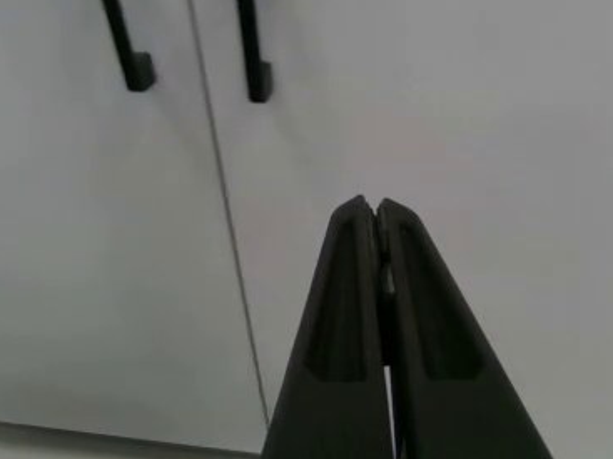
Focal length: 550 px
distance from the surface at (x=5, y=119) to the cabinet doors at (x=506, y=147)? In millimetres, please. Just the number.
=> 331
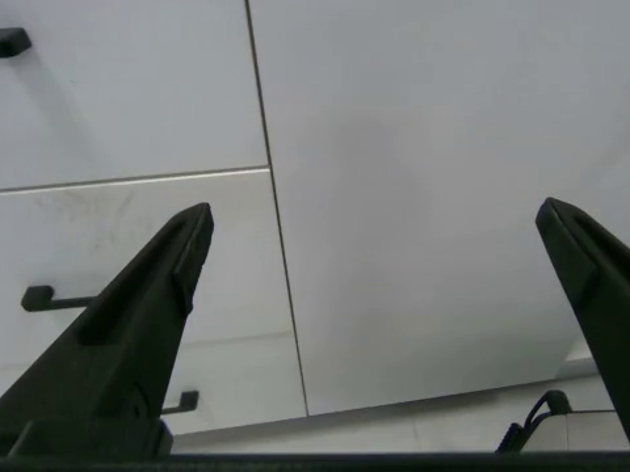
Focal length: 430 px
distance from the closed door at (x=454, y=196) to the surface at (x=218, y=358)? In millimetres, please. Just the number.
=> 312
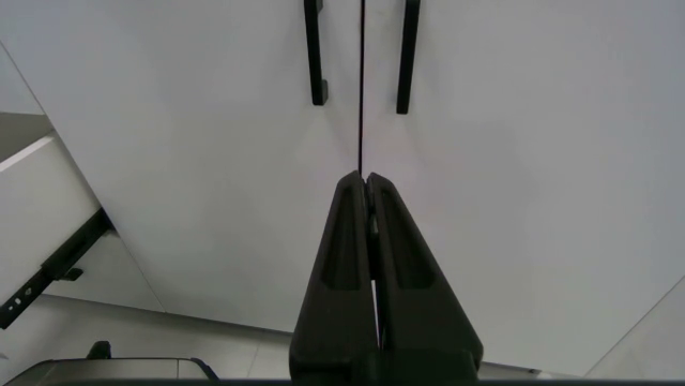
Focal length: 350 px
distance from the black door handle at (x=314, y=54) to the surface at (x=459, y=272)? In millimetres, please. Just the number.
=> 319
